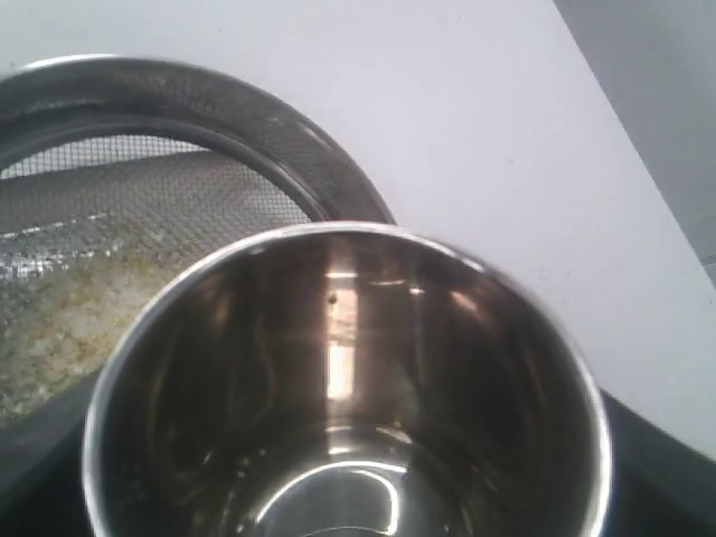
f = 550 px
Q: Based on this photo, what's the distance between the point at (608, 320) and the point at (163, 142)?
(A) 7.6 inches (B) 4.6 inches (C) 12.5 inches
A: (C) 12.5 inches
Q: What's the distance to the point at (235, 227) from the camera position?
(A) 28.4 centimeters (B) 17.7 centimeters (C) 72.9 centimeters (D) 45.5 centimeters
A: (A) 28.4 centimeters
